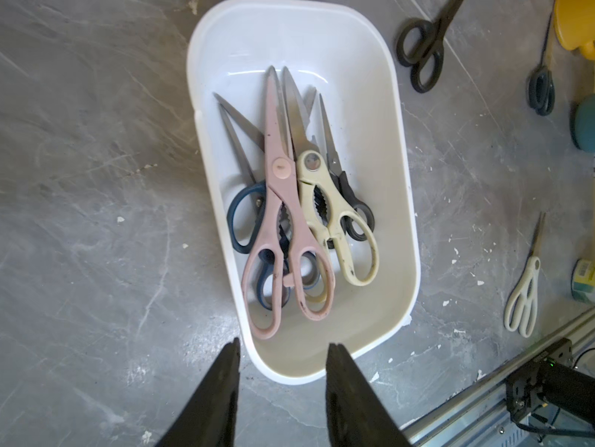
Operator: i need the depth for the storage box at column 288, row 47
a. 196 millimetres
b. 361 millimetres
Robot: a.
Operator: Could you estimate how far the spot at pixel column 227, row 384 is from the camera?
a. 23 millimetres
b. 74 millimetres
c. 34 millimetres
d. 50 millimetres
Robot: b.
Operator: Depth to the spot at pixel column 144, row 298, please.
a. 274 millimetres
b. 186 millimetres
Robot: b.
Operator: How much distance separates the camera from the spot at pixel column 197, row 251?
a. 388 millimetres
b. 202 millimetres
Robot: b.
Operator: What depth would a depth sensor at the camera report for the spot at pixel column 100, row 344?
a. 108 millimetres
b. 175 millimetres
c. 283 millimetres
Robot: b.
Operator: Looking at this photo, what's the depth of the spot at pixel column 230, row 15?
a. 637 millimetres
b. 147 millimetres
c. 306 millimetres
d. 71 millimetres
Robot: b.
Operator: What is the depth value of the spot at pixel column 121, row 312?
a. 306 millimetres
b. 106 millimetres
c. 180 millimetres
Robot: c.
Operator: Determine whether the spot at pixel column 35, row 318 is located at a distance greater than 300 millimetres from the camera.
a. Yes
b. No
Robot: b.
